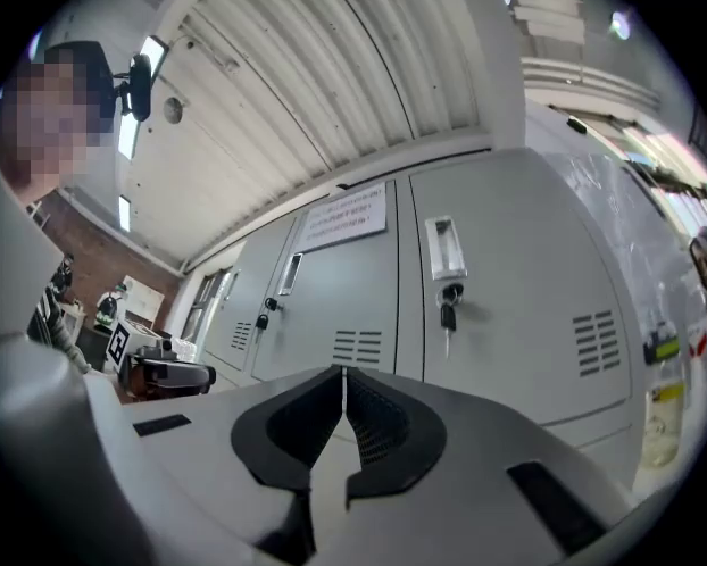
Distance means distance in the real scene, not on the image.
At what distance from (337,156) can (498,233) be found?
4.829 ft

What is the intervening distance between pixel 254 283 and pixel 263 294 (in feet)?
0.246

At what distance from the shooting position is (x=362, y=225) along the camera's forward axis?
314 millimetres

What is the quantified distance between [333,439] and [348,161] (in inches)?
64.18

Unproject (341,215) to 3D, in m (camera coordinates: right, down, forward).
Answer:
(-0.026, -0.149, 0.363)

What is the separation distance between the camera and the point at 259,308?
1.150ft

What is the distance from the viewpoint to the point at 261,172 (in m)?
1.352

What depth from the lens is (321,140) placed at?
1.106m

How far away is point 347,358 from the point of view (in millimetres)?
212

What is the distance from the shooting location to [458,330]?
0.168 meters

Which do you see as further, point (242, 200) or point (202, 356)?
point (242, 200)

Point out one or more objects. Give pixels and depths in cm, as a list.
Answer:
- key (449, 306): 17.0 cm
- handle (442, 250): 21.7 cm

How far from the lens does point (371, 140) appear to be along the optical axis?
1088 millimetres

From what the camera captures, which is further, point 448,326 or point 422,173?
point 422,173

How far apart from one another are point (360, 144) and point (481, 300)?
1468 mm

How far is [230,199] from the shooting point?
5.374 ft

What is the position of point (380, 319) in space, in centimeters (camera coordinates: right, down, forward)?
(3.4, 4.8, 21.7)

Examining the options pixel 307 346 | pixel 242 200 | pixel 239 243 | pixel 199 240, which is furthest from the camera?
pixel 199 240
